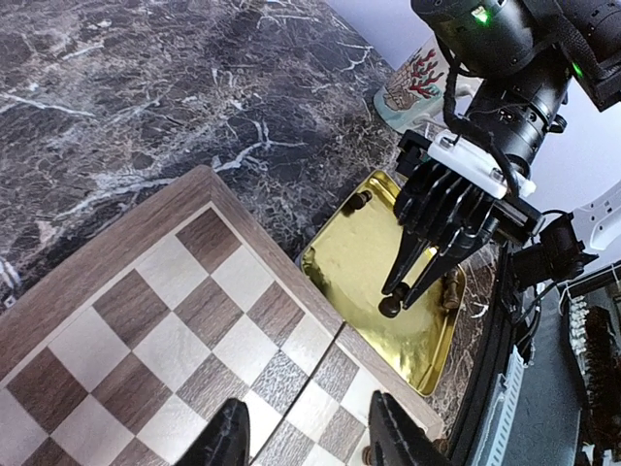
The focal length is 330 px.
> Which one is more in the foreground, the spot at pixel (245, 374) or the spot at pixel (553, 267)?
Weighing the spot at pixel (245, 374) against the spot at pixel (553, 267) for camera distance, the nearer is the spot at pixel (245, 374).
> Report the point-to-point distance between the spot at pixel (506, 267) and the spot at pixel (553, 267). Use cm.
The spot at pixel (553, 267) lies at a distance from the spot at pixel (506, 267) of about 8.0 centimeters.
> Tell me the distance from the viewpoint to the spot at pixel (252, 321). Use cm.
Looking through the camera, the spot at pixel (252, 321) is about 18.6 centimeters away.
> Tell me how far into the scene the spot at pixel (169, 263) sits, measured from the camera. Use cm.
Seen from the camera, the spot at pixel (169, 263) lies at a depth of 16.9 centimeters.
